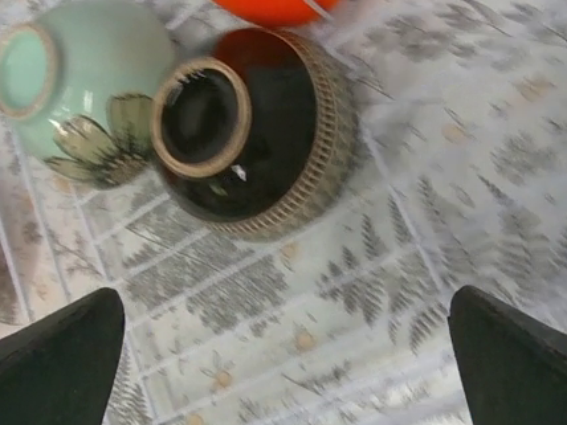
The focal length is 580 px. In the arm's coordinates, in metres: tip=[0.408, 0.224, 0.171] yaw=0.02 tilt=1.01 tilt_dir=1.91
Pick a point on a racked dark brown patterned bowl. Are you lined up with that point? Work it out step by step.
Racked dark brown patterned bowl: at (252, 130)
Where the gripper would land, going straight down: (431, 281)
Error right in the picture ≈ -0.059 m
Error up in the picture ≈ 0.068 m
Picture right, in the arm's axes = (cos(yaw), sin(yaw)) = (cos(0.02), sin(0.02)) = (1.000, 0.020)
Picture up, in the arm's axes = (-sin(yaw), cos(yaw)) = (-0.020, 1.000)
Move = error right × picture right + error up × picture up = -0.059 × (1.000, 0.020) + 0.068 × (-0.020, 1.000) = (-0.060, 0.067) m
Target = tip + move = (0.408, 0.224) + (-0.060, 0.067) = (0.348, 0.291) m
Distance to move = √((-0.060)² + 0.067²) = 0.090 m
Lined up (within 0.02 m)? 0.090 ≥ 0.02, so no
